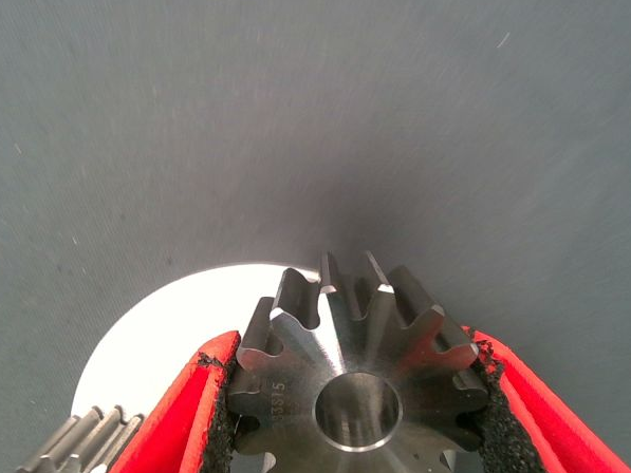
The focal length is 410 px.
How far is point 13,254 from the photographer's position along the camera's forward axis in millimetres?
141

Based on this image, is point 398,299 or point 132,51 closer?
point 398,299

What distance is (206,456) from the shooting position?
0.063 meters

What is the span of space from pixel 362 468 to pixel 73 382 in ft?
0.400

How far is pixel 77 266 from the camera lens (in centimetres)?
14.1

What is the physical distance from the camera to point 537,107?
134mm

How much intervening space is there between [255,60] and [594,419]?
180 millimetres

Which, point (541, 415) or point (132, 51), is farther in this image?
point (132, 51)

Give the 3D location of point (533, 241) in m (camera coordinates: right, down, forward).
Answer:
(0.076, 0.002, 0.141)

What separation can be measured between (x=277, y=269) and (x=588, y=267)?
0.359 ft

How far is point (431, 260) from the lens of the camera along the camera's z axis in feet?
0.464

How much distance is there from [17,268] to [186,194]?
6.7cm

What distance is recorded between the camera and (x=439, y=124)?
135mm

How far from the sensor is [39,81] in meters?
0.132

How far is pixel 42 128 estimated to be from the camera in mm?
134

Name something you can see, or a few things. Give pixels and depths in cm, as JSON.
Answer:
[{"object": "larger gear", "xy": [359, 382], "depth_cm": 7.6}]

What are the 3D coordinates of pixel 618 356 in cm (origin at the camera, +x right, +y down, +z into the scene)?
(11.2, 4.4, 14.8)
